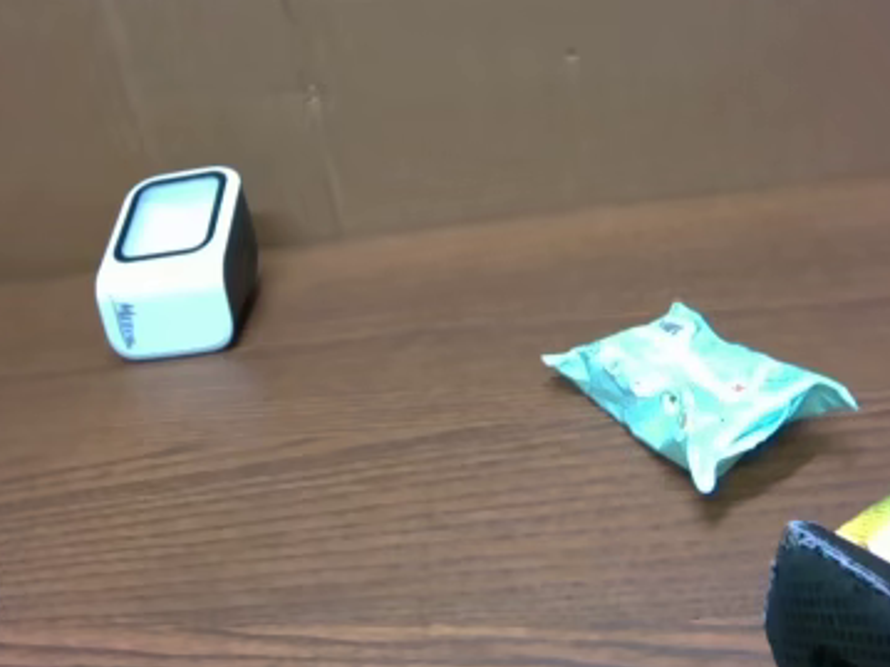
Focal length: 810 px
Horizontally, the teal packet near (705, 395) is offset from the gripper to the right.
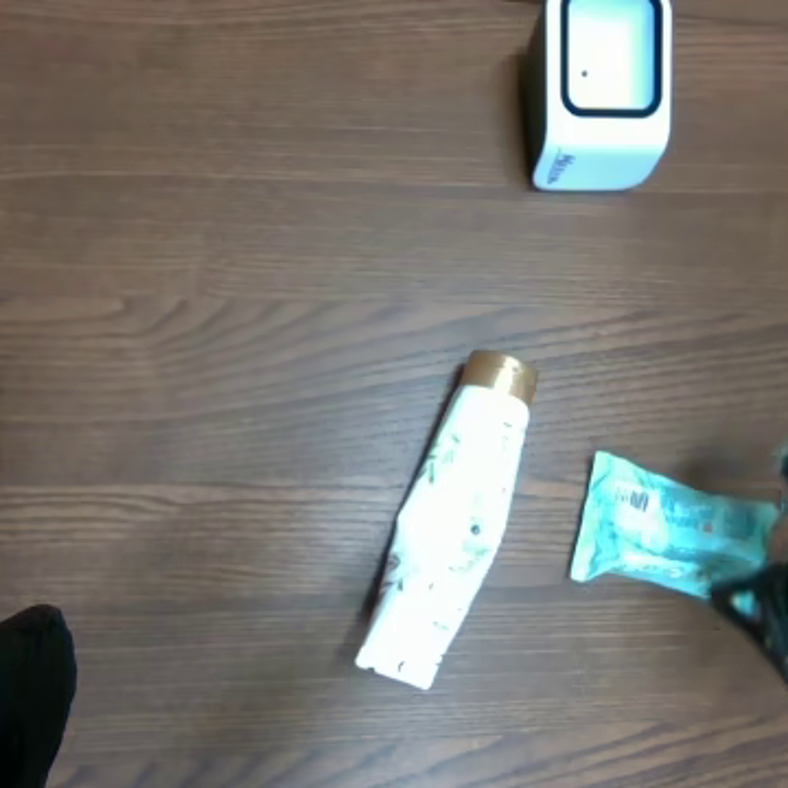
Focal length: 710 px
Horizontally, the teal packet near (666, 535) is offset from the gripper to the right.
